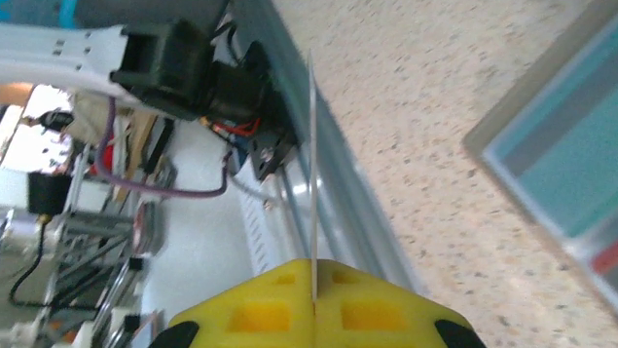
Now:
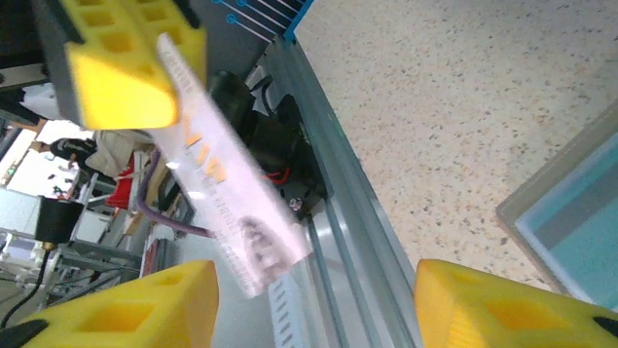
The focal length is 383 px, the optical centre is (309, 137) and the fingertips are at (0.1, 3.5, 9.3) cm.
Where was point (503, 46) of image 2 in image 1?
out of view
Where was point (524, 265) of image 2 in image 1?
[492, 196]
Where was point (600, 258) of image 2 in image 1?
[566, 185]
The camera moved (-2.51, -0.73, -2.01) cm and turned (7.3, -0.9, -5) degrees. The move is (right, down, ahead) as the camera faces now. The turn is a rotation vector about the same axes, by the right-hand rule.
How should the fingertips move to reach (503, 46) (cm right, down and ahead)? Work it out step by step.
In image 1: out of view, so can't triangulate
Depth ≈ 27.7 cm
Right of the camera ≈ 14.2 cm
Down from the camera ≈ -6.7 cm
Offset = (right, down, depth) - fingertips = (14.2, -6.7, 27.7) - (0.1, 3.5, 9.3) = (14.1, -10.2, 18.4) cm
Would the fingertips close on that exact spot? no
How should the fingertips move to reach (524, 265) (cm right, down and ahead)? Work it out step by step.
In image 1: (492, 196)
Lens distortion: small
Without the rotation = (492, 196) rotated by (-7.3, 0.9, 5) degrees = (497, 265)
Parallax in x = 497 - 524 = -27 px
Pixels from centre = 497 - 309 = 188 px
Depth = (focal length × move right - pixels from centre × move ahead) / parallax = (383 × (-2.51) - 188 × (-2.01)) / (-27) = (-961.33 - (-377.88)) / (-27) = -583.45 / (-27) = 21.6 cm
Right of the camera ≈ 12.3 cm
Down from the camera ≈ 7.3 cm
Offset = (right, down, depth) - fingertips = (12.3, 7.3, 21.6) - (0.1, 3.5, 9.3) = (12.2, 3.8, 12.3) cm
Would the fingertips close on that exact spot? no
